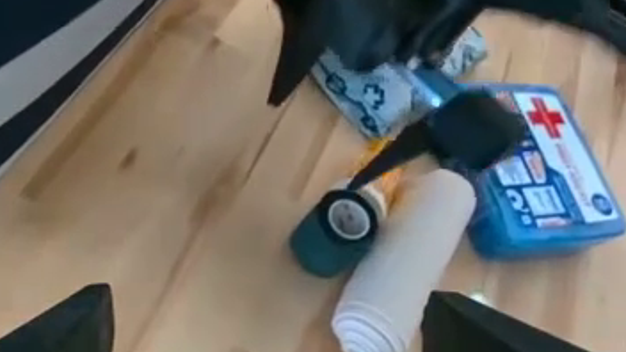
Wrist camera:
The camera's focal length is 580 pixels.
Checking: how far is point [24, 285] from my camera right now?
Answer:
33.8cm, roughly.
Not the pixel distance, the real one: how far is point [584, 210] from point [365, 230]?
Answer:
I'd say 21.7cm.
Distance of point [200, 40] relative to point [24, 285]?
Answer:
About 26.1cm.
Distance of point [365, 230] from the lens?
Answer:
40.7cm or so.
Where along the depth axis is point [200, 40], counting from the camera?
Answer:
Close to 50.0cm.
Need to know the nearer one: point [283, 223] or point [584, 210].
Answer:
Going with point [283, 223].
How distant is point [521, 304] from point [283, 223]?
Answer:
It's about 21.2cm.
